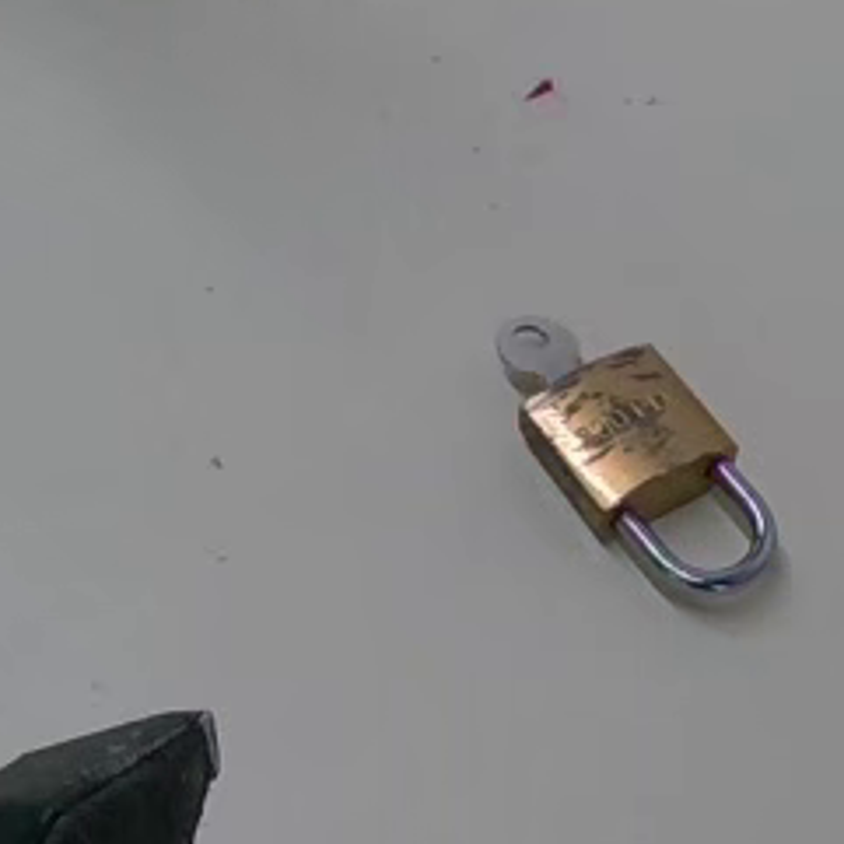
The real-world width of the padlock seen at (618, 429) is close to 2.4 cm.
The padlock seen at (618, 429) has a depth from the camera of 20.1 cm.
